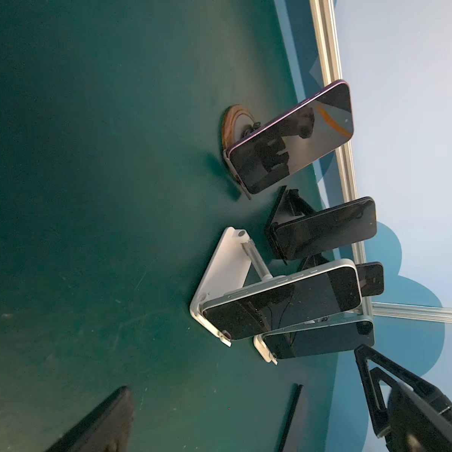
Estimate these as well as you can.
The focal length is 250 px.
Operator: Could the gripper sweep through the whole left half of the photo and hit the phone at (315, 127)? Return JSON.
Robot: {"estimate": "no"}
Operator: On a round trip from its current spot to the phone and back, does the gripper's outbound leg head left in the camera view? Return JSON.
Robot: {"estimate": "no"}
